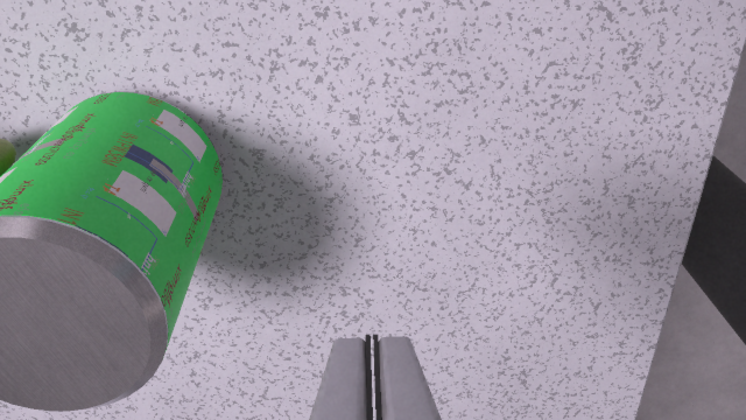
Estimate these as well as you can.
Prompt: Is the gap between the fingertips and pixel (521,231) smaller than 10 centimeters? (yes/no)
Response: no

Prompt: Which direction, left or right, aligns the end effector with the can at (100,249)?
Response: left

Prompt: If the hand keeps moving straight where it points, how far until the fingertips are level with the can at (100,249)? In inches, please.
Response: 1.8 inches

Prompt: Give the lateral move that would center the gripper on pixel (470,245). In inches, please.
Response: right 2.0 inches

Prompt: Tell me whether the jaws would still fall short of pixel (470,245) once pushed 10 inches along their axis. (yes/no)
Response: no

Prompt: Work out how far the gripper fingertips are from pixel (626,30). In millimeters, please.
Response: 191 millimeters

